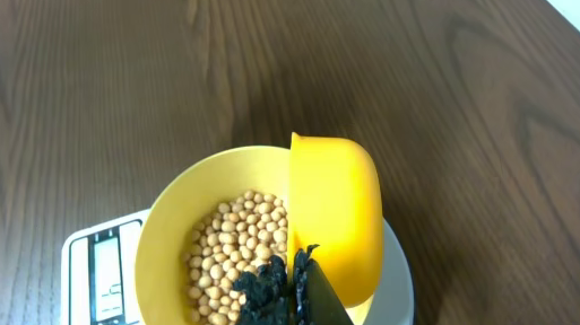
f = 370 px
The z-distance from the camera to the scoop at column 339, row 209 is 12.0 centimetres.
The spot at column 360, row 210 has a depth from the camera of 12.1 centimetres.
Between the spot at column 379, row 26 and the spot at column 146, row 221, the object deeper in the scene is the spot at column 379, row 26.
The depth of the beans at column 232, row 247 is 21.5 centimetres.
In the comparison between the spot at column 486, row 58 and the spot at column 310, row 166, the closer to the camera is the spot at column 310, row 166.
